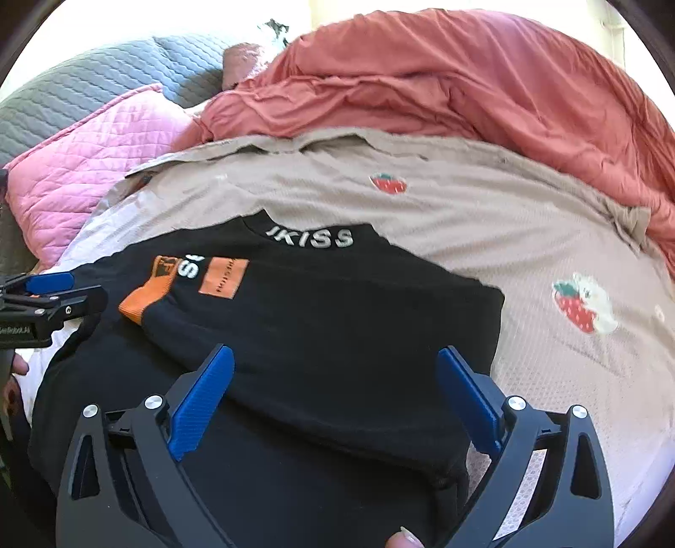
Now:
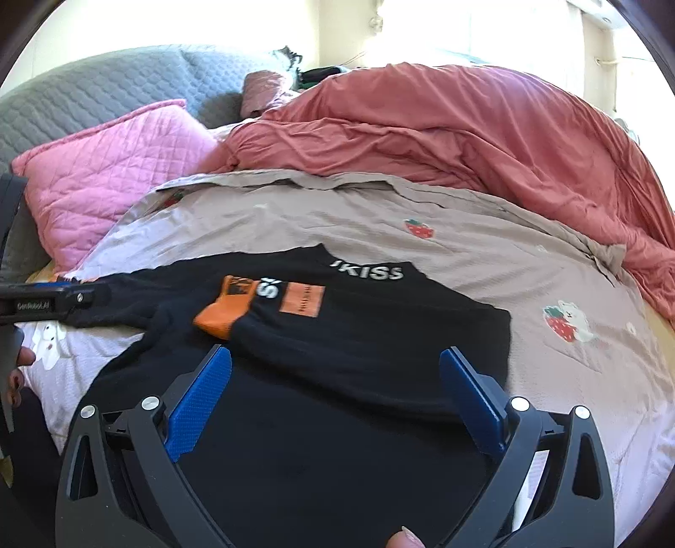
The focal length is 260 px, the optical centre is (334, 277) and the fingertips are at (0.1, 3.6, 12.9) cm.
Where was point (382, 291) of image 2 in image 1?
[322, 262]
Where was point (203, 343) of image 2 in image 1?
[127, 330]
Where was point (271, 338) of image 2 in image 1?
[175, 325]
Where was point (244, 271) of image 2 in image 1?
[178, 249]
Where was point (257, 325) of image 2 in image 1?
[169, 309]
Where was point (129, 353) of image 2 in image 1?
[69, 343]
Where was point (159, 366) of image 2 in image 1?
[90, 356]
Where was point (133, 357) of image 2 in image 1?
[73, 347]
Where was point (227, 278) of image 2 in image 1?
[157, 258]
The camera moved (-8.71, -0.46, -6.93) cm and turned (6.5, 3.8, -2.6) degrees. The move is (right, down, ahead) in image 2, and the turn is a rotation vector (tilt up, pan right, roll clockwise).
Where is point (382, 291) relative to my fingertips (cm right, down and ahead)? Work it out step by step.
Same point in image 1: (322, 262)
Lens distortion: small
Without the rotation = (322, 262) rotated by (-6.5, -3.8, 2.6) degrees = (305, 291)
Disparity in x = 305 - 382 = -77 px
Pixels from centre = 305 - 334 = -29 px
Depth = (focal length * move right - pixels from centre * move ahead) / disparity = (260 * (-8.71) - (-29) * (-6.93)) / (-77) = (-2264.6 - 200.97) / (-77) = -2465.57 / (-77) = 32.0 cm
Right of the camera = (x - centre x) * depth / focal length = (382 - 334) * 32.0 / 260 = 5.9 cm
Down from the camera = (y - centre y) * depth / focal length = (291 - 277) * 32.0 / 260 = 1.7 cm
From the fingertips = (right, down, depth) - fingertips = (5.9, 1.7, 32.0) - (0.1, 3.6, 12.9) = (5.8, -1.9, 19.1) cm
Between the fingers? no
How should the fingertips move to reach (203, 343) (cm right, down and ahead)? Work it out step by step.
Same point in image 1: (127, 330)
Lens distortion: too large to triangulate
Depth ~ 24.3 cm
Right of the camera ~ -13.9 cm
Down from the camera ~ 7.0 cm
From the fingertips = (right, down, depth) - fingertips = (-13.9, 7.0, 24.3) - (0.1, 3.6, 12.9) = (-14.0, 3.4, 11.4) cm
Between the fingers? no
